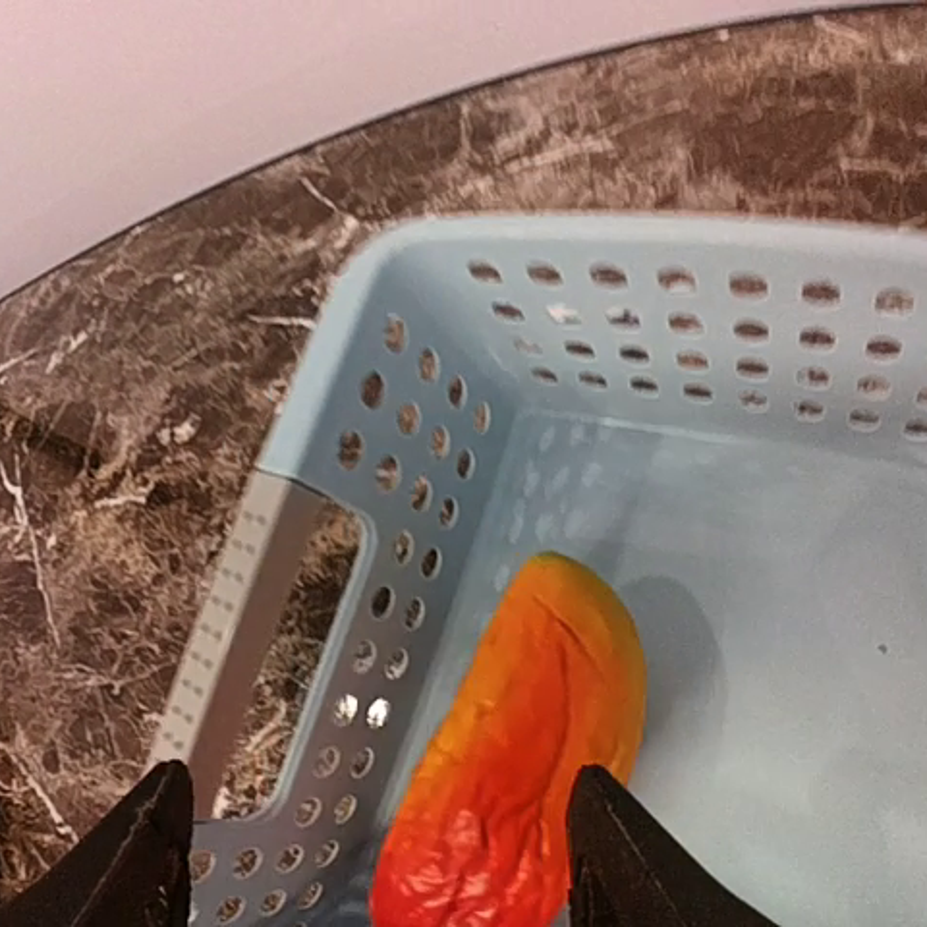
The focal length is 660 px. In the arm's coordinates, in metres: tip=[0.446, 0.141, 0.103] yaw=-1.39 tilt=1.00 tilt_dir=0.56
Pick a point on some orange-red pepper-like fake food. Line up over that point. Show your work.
Orange-red pepper-like fake food: at (547, 705)
Going straight down, the gripper lands at: (483, 789)
Offset right in the picture ≈ 0.013 m
Offset up in the picture ≈ 0.017 m
Picture right, in the arm's axes = (cos(yaw), sin(yaw)) = (cos(-1.39), sin(-1.39)) = (0.180, -0.984)
Picture up, in the arm's axes = (-sin(yaw), cos(yaw)) = (0.984, 0.180)
Move = offset right × picture right + offset up × picture up = 0.013 × (0.180, -0.984) + 0.017 × (0.984, 0.180) = (0.019, -0.010) m
New position = tip + move = (0.446, 0.141) + (0.019, -0.010) = (0.465, 0.131) m
Length of the move = √(0.019² + (-0.010)²) = 0.021 m
Lined up before moving (within 0.02 m)? 0.021 ≥ 0.02, so no
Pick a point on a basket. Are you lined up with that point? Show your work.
Basket: at (736, 414)
Going straight down, the gripper lands at: (483, 789)
Offset right in the picture ≈ 0.068 m
Offset up in the picture ≈ 0.086 m
Picture right, in the arm's axes = (cos(yaw), sin(yaw)) = (cos(-1.39), sin(-1.39)) = (0.180, -0.984)
Picture up, in the arm's axes = (-sin(yaw), cos(yaw)) = (0.984, 0.180)
Move = offset right × picture right + offset up × picture up = 0.068 × (0.180, -0.984) + 0.086 × (0.984, 0.180) = (0.097, -0.051) m
New position = tip + move = (0.446, 0.141) + (0.097, -0.051) = (0.543, 0.090) m
Length of the move = √(0.097² + (-0.051)²) = 0.110 m
Lined up (within 0.02 m)? 0.110 ≥ 0.02, so no
